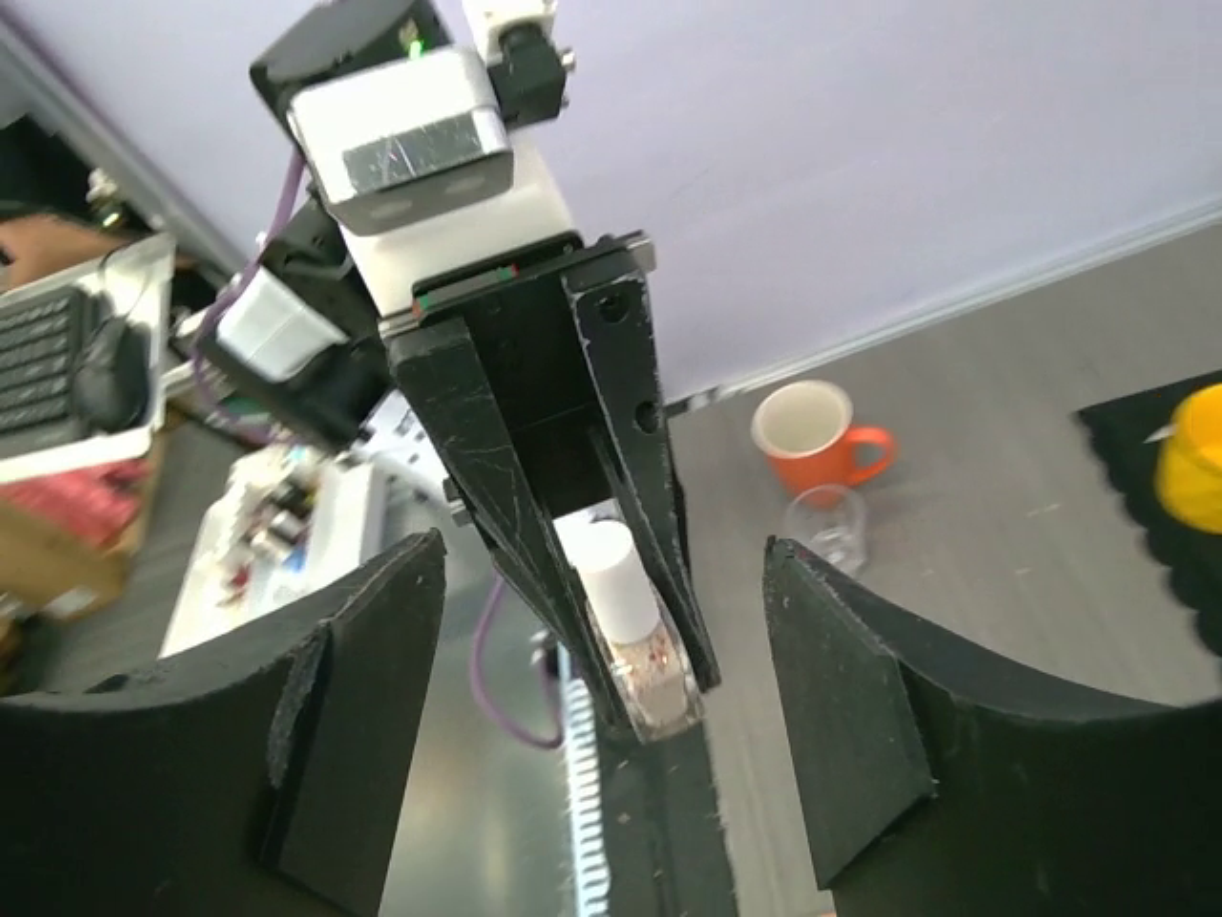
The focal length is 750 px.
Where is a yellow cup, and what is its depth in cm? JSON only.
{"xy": [1190, 457], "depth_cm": 52.2}
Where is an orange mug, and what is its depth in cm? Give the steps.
Location: (804, 430)
Edges: (773, 394), (860, 482)
Size in pixels = sqrt((860 - 773)**2 + (482 - 394)**2) = 124 px
True size ~ 11.4 cm
Distance = focal length * true size / size in pixels = 750 * 11.4 / 124 = 69.0 cm
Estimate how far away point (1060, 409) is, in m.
0.67
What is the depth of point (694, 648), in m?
0.21
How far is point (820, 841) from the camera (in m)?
0.11
